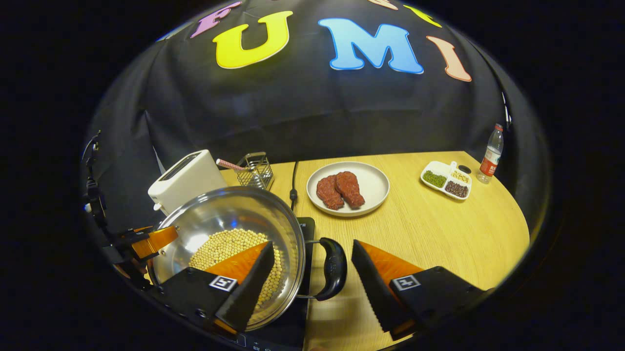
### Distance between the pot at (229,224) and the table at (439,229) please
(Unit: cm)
42.2 centimetres

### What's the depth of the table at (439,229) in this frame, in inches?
9.4 inches

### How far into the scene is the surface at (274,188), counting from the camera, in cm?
43.8 centimetres

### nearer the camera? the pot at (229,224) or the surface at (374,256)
the surface at (374,256)

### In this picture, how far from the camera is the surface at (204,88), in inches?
15.3 inches

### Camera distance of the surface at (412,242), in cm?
23.9 centimetres

